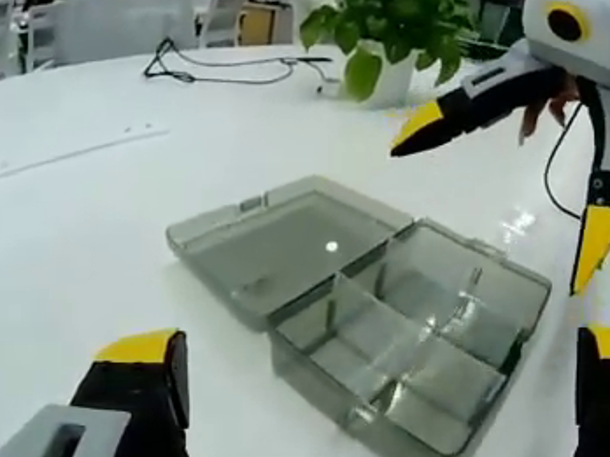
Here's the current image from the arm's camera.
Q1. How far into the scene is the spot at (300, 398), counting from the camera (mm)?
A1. roughly 198 millimeters

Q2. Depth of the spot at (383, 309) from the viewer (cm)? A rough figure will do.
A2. roughly 20 centimeters

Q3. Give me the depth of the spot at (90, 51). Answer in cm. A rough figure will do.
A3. roughly 87 centimeters

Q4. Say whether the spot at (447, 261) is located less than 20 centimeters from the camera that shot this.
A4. nope

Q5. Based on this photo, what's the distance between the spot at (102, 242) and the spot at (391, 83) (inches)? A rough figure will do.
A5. roughly 23 inches

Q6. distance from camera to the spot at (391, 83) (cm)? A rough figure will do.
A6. roughly 66 centimeters

